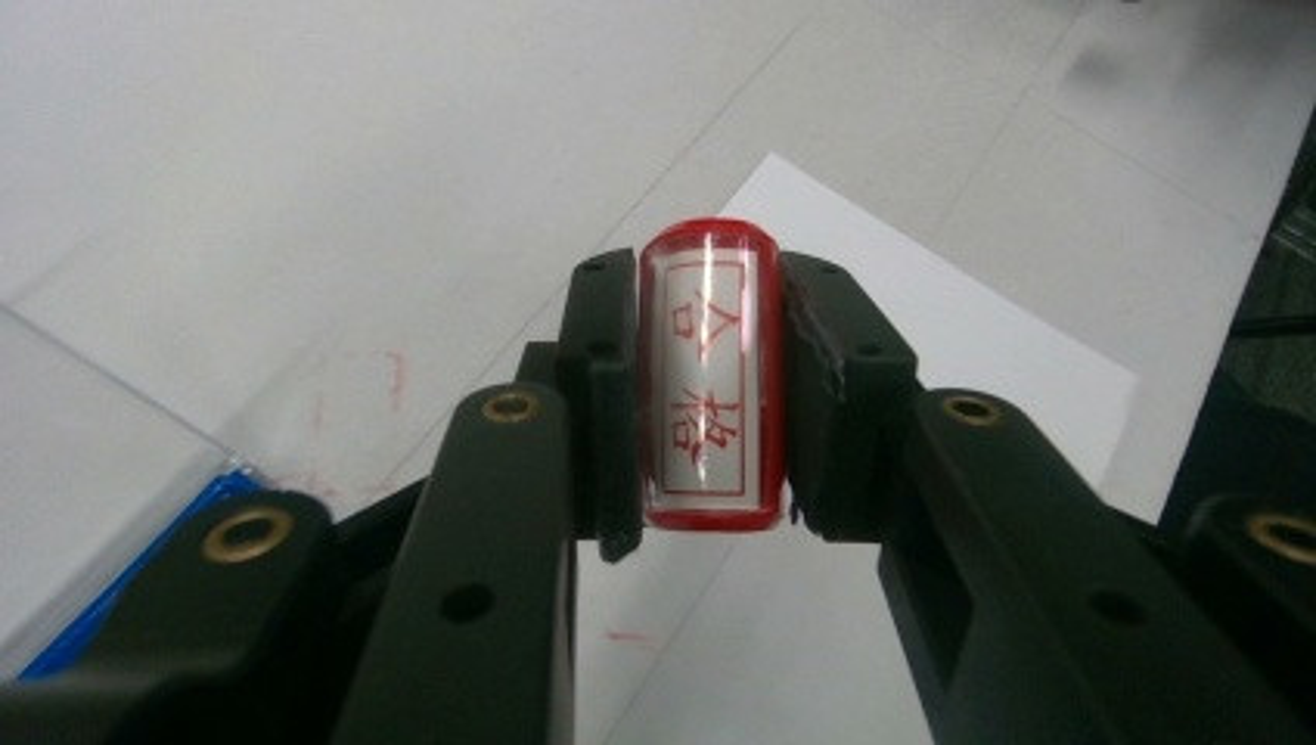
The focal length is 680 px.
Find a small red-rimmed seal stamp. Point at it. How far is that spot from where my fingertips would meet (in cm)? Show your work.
Where the fingertips would meet: pixel (688, 343), depth ≈ 10.8 cm
Small red-rimmed seal stamp: pixel (712, 380), depth ≈ 10.0 cm
Ahead = object depth - fingertip depth = 10.0 - 10.8 = -0.8 cm
Right of the fingertips ≈ 0.3 cm
Down from the fingertips ≈ 0.6 cm
Straight-line distance = sqrt(ahead^2 + right^2 + down^2) = sqrt((-0.8)^2 + 0.3^2 + 0.6^2) = 1.0 cm
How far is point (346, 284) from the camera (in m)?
0.215
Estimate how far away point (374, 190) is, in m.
0.229
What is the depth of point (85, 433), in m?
0.190
